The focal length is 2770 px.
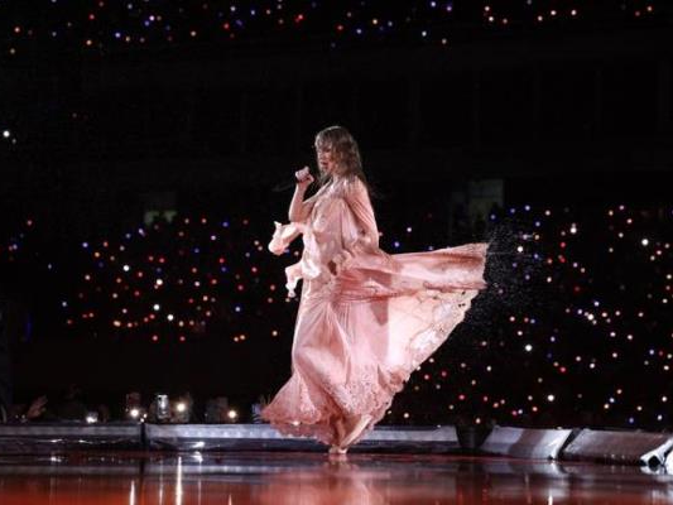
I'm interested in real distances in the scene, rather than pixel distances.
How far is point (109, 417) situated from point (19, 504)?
2257 centimetres

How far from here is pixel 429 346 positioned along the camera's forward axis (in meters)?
20.0

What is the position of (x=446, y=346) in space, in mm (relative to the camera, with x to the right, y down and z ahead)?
(1121, 960, 28231)

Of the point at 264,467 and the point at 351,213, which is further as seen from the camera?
the point at 351,213

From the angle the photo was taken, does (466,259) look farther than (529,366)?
No

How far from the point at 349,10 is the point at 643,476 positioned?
70.5 feet

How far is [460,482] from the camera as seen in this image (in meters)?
13.8

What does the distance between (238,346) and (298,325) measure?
1449 cm

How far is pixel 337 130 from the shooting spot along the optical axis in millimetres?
19547

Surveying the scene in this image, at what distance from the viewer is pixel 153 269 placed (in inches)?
1296

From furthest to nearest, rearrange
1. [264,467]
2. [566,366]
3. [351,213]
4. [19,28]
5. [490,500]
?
[19,28] → [566,366] → [351,213] → [264,467] → [490,500]

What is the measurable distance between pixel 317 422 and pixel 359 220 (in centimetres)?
146

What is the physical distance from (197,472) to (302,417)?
413cm

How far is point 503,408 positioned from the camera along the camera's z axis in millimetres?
28276

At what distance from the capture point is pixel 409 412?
28.8 m

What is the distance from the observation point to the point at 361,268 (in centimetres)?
1933

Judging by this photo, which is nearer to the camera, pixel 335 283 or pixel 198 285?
pixel 335 283

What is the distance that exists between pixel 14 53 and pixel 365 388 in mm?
18492

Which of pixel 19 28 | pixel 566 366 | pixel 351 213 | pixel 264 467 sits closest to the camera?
pixel 264 467

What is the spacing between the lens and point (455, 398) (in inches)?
1115

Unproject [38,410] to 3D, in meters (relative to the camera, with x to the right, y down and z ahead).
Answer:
(-2.85, 1.51, 26.43)

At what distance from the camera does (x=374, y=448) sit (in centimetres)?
2151

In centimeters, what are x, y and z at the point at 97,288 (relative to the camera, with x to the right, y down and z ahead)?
(-292, 44, 3389)
